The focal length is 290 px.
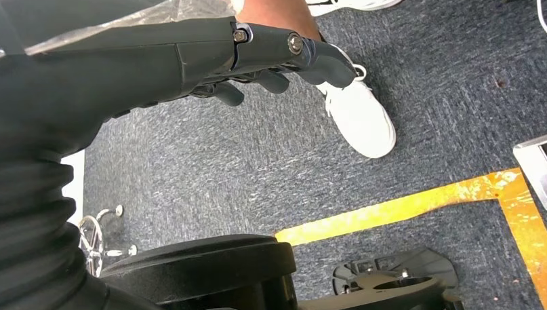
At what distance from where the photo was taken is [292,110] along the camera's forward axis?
642 millimetres

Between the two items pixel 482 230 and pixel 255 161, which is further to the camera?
pixel 255 161

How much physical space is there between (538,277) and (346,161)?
305mm

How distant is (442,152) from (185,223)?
634mm

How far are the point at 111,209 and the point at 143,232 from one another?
214 mm

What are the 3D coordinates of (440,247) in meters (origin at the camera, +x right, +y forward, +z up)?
(0.255, 0.450, -0.141)

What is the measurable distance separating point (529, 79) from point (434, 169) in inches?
6.96

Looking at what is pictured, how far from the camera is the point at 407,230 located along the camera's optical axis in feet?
1.570

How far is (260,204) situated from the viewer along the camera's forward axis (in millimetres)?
654

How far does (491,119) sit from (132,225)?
96.4cm

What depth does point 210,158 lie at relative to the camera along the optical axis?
76.9cm

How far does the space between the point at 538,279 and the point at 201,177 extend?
2.208 feet

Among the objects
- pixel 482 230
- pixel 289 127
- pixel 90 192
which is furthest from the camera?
pixel 90 192

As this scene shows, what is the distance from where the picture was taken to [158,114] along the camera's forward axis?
3.079 feet

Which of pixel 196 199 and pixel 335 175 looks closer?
pixel 335 175

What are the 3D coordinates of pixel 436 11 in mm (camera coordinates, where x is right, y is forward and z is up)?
(282, 502, 247)

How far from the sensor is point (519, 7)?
44.0 cm

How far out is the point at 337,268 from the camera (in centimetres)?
52.6

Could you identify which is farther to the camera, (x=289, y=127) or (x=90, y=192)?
(x=90, y=192)

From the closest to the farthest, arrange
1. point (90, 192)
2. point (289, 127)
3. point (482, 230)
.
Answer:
point (482, 230) → point (289, 127) → point (90, 192)

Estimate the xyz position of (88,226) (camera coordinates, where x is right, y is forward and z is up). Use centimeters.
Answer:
(-68.1, 105.9, -26.2)

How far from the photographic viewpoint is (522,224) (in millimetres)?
402

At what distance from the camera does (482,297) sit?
41.4cm
